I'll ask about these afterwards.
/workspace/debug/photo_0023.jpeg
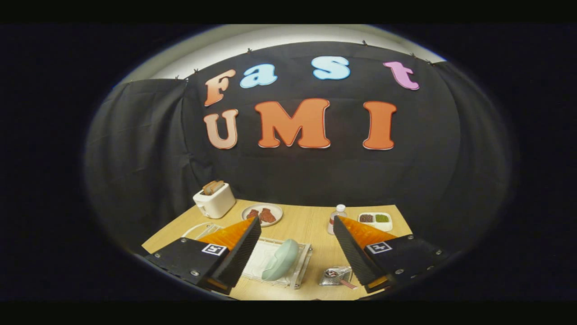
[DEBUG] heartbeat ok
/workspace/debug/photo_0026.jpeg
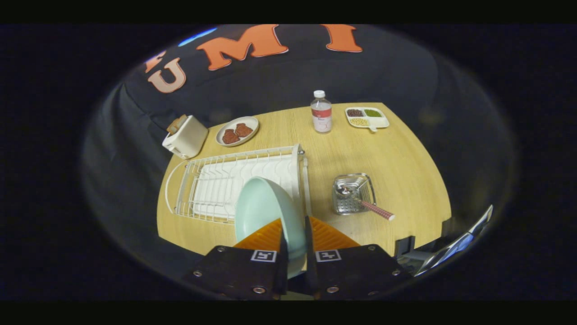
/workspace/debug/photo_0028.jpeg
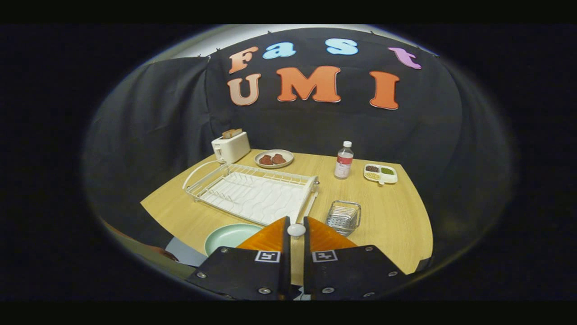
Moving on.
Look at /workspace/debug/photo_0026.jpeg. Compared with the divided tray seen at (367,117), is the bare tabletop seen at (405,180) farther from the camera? Nope
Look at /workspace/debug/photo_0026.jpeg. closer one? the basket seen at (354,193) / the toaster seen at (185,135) basket
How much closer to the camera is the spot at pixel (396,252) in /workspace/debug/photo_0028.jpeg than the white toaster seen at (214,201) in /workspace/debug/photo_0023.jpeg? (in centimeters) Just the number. 35.6
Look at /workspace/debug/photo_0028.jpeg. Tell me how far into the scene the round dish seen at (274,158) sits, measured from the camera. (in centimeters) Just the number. 77.0
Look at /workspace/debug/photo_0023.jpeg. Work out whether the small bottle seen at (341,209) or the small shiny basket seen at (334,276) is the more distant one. small bottle
